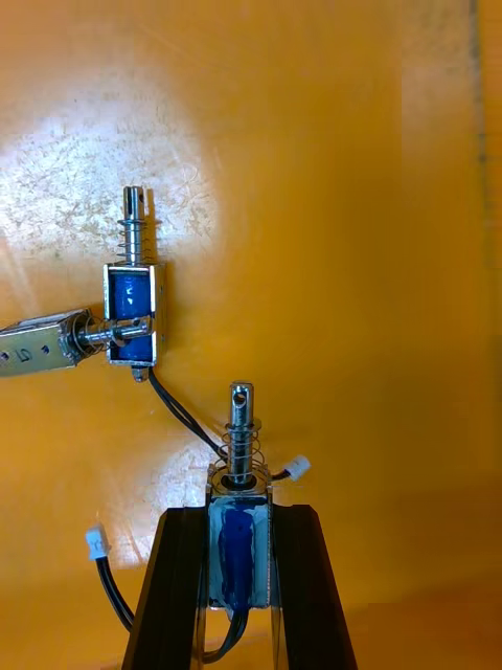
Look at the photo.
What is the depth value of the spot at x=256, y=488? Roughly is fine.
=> 10 cm
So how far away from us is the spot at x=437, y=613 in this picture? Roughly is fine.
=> 17 cm
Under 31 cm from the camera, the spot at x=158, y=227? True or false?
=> true
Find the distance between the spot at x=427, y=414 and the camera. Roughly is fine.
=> 15 cm
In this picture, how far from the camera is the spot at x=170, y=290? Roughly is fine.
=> 13 cm
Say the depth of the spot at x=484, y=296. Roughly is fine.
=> 14 cm
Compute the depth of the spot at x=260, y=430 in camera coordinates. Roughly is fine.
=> 15 cm
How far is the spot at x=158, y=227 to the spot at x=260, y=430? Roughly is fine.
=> 8 cm
